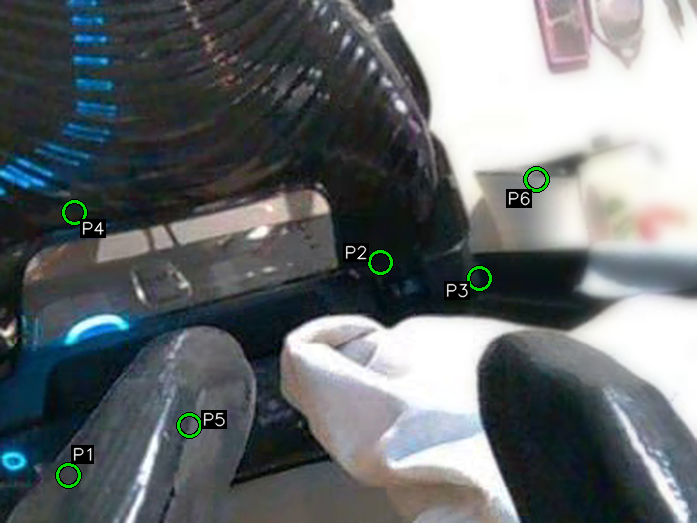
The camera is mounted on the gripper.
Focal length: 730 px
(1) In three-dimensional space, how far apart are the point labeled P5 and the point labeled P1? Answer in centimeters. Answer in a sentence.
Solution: My estimate is 1.2 cm.
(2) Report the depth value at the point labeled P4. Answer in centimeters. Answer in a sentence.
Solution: It's roughly 49.9 cm from the lens.
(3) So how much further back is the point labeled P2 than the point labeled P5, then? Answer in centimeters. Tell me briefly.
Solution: 55.6 cm.
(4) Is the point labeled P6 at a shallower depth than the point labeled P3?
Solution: no
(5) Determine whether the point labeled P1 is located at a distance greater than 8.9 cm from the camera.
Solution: no
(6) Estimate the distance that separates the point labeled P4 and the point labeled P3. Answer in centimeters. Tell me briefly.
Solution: About 35.5 cm.
